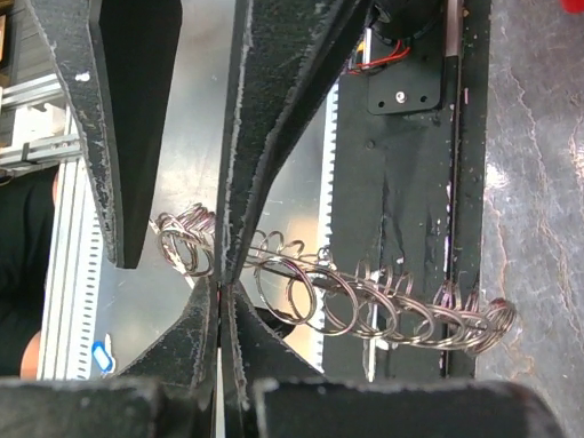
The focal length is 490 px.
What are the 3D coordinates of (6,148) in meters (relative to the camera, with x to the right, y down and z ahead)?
(-0.515, -0.129, 0.829)

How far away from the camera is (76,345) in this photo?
0.685 metres

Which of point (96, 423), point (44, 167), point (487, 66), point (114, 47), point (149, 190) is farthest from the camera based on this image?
point (44, 167)

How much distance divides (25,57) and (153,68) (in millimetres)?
2603

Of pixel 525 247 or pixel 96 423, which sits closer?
pixel 96 423

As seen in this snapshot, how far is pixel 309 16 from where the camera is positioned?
80mm

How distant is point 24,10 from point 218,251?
279.7 centimetres

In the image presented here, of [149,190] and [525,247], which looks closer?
[149,190]

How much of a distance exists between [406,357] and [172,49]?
0.404 m

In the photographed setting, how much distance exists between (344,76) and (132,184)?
45.3 centimetres

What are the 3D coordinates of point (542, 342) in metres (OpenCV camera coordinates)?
(0.198, 0.099, 0.420)

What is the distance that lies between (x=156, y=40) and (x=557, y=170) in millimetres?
404

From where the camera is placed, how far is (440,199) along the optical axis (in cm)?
47.1

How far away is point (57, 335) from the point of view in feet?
2.320

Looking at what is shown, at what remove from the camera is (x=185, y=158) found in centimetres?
63.2

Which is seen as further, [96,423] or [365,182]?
[365,182]

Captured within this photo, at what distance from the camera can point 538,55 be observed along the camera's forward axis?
450 mm

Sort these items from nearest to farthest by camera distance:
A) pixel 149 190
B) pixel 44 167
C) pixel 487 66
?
pixel 149 190, pixel 487 66, pixel 44 167

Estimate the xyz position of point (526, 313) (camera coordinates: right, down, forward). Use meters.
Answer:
(0.189, 0.078, 0.428)

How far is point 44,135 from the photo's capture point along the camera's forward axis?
788 millimetres

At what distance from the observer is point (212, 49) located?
633mm

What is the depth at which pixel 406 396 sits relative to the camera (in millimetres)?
35

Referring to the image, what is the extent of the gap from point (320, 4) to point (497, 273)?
40.8 cm
